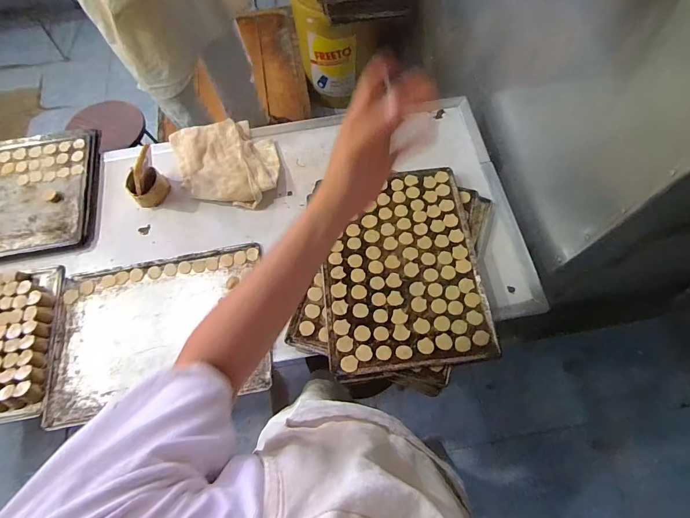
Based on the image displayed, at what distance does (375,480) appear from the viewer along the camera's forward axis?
0.29 metres

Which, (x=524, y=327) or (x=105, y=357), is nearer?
(x=105, y=357)

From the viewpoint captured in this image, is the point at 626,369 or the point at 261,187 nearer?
the point at 261,187

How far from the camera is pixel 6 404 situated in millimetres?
729

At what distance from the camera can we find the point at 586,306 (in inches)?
53.62

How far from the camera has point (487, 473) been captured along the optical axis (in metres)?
1.42

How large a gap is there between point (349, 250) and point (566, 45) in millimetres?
612

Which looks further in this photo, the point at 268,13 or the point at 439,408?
the point at 268,13

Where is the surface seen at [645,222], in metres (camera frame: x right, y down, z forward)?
(0.927, -0.114, 1.135)

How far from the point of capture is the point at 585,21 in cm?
70.3

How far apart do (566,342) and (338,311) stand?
1093 mm

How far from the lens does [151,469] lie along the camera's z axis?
24.1 centimetres

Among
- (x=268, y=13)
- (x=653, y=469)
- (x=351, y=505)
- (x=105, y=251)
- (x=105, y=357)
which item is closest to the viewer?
(x=351, y=505)

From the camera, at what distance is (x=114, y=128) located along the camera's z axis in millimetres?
1337

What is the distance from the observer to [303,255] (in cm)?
41.9

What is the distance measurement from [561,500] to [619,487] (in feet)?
0.66

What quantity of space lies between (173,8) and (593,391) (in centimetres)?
187.7

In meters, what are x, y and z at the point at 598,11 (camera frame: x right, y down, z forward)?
(0.462, -0.452, 0.670)

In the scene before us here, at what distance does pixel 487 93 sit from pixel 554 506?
1.46 meters

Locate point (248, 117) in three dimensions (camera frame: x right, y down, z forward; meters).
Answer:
(-0.416, -0.605, 1.576)

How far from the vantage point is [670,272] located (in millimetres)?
1153

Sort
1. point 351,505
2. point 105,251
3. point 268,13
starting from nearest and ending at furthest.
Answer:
1. point 351,505
2. point 105,251
3. point 268,13

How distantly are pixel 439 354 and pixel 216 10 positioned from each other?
3.788 feet
